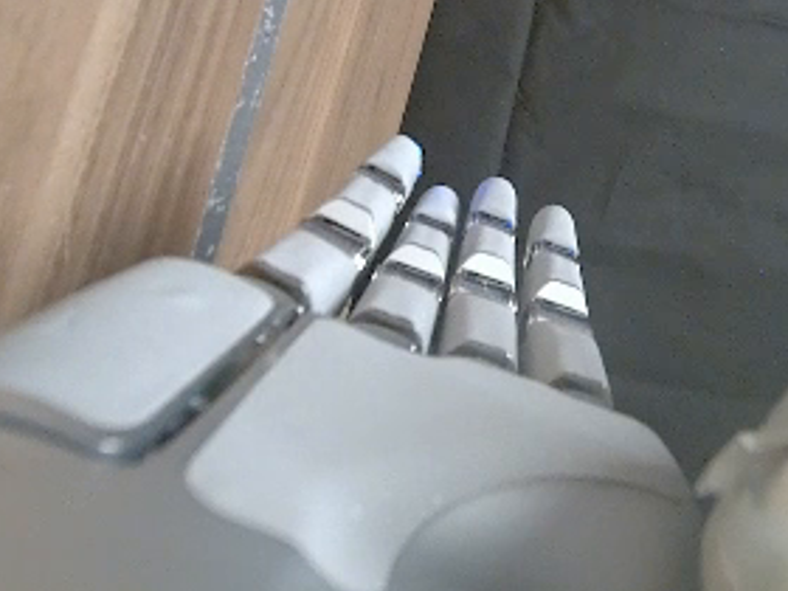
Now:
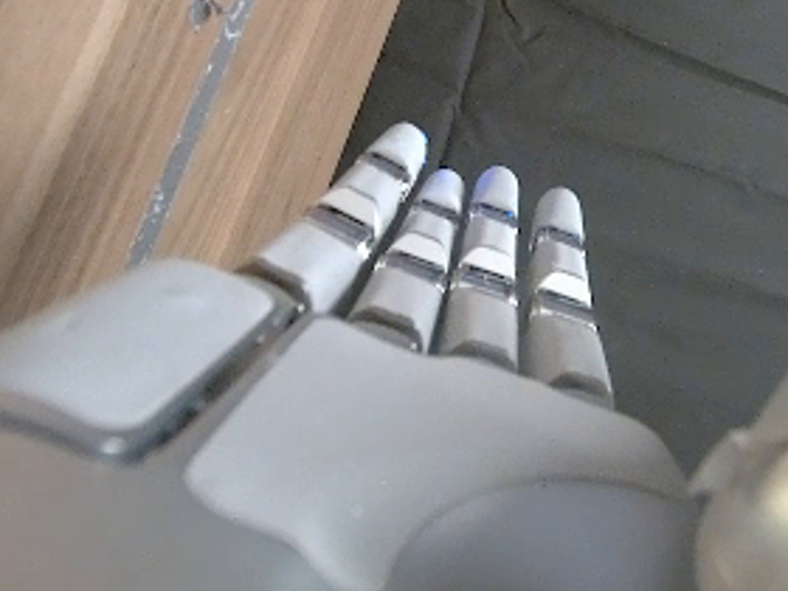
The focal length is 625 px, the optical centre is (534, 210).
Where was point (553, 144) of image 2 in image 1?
[644, 21]
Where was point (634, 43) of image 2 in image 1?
out of view
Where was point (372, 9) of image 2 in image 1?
out of view
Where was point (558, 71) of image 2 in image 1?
out of view
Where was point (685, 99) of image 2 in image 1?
out of view
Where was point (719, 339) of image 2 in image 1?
out of view
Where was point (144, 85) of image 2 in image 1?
out of view
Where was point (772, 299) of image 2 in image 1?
out of view
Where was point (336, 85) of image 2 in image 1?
out of view
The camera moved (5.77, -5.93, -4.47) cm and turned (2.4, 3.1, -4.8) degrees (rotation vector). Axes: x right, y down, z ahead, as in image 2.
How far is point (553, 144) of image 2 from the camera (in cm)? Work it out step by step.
Match in image 1: (644, 21)
Lens distortion: small, but non-square pixels can throw off triangulation
Depth by eye ≈ 56.3 cm
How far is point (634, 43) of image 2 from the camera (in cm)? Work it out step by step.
Match in image 1: out of view, so can't triangulate
Depth by eye ≈ 57.9 cm
